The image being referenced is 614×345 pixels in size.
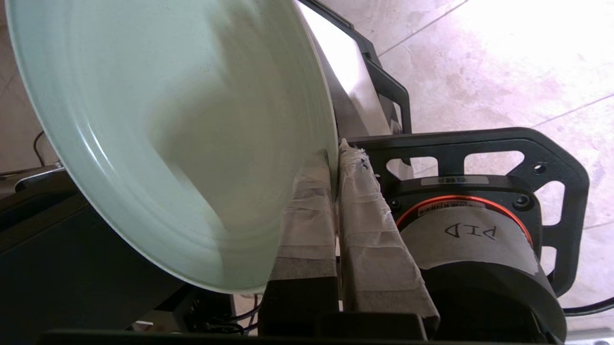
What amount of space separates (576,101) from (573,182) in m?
0.631

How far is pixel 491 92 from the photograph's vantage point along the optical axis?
0.710 metres

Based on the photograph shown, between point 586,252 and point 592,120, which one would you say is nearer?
point 592,120

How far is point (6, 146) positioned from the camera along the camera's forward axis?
1340 millimetres

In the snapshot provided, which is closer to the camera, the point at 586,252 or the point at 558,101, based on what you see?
the point at 558,101

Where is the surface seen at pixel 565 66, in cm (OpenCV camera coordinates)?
(54.4, -22.9, 64.6)

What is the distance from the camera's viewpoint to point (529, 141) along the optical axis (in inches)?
8.30

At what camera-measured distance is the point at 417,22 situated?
684mm

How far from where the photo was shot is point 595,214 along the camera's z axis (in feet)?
2.561

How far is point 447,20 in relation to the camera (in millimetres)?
666

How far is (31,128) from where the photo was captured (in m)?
1.247

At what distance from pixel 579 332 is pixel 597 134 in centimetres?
66.8

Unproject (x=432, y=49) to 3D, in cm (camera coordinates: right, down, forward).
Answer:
(28.3, -28.7, 70.2)

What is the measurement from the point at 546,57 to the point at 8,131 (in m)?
1.900

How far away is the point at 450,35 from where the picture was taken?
26.72 inches

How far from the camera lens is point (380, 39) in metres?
0.723

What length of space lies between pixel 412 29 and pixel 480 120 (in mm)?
275

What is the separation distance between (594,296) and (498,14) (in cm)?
87.5

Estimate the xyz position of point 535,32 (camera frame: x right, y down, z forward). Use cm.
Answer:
(47.1, -29.6, 63.3)

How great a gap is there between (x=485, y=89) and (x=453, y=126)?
0.109 m
